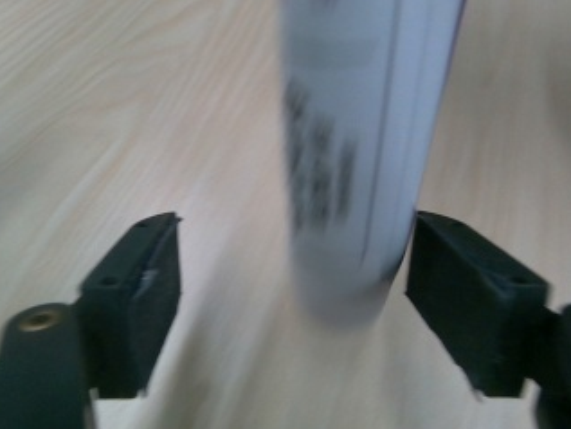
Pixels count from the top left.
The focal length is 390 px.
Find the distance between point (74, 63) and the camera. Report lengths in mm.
Maybe 187 mm.
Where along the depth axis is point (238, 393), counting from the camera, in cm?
Looks like 12.9 cm.
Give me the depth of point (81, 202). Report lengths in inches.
Depth: 5.9 in.
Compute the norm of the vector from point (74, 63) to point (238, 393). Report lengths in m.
Just about 0.171 m.
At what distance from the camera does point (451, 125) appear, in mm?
Somewhere near 214 mm.
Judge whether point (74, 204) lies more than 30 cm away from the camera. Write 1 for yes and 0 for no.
0
